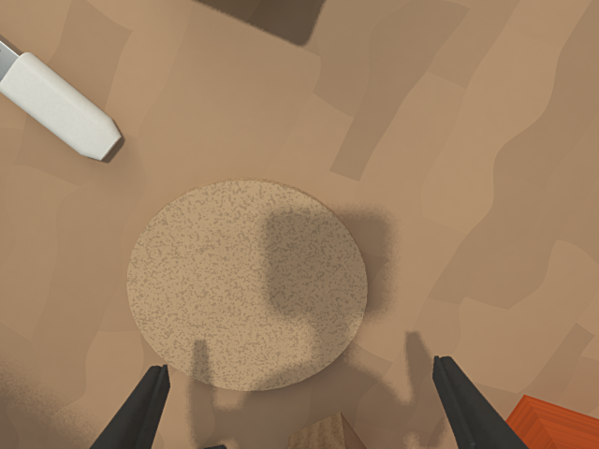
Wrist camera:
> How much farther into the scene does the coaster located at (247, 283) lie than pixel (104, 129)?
approx. 2.7 cm
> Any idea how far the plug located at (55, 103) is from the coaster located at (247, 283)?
approx. 9.0 cm
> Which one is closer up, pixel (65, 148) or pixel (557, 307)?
pixel (65, 148)
